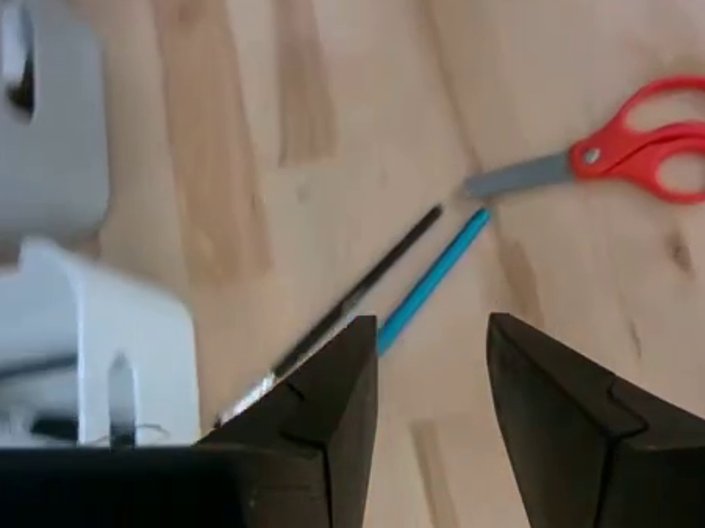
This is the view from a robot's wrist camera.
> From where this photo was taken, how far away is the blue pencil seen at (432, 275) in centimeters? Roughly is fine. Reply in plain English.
Maybe 22 cm.
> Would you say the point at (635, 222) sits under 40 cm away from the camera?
yes
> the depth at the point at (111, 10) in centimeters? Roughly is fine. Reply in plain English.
About 29 cm.
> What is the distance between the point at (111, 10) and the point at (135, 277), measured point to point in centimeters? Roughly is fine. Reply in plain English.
roughly 15 cm
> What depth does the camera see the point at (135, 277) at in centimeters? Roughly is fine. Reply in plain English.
That's 26 cm.
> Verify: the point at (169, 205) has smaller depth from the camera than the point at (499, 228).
no
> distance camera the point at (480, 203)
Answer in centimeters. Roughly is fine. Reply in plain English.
The camera is 23 cm from the point at (480, 203).
